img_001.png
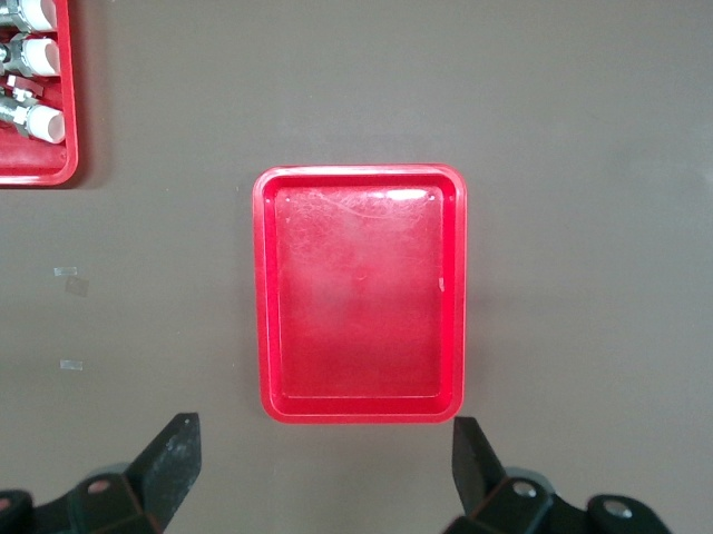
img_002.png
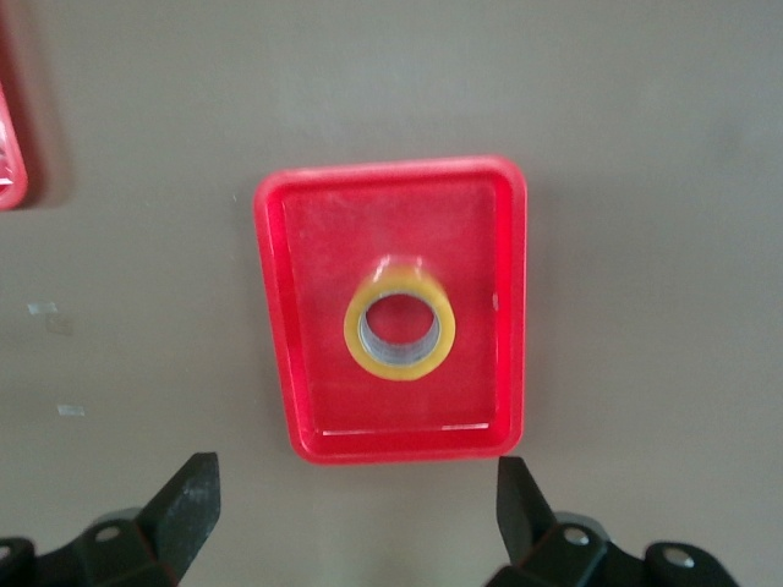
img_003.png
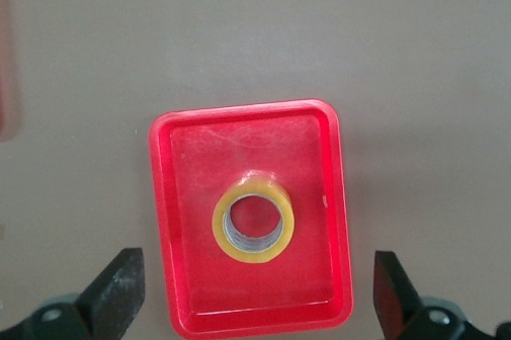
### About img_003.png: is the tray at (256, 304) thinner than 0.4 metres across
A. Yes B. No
A

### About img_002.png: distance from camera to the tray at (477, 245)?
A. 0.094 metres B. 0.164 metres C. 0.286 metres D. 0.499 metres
D

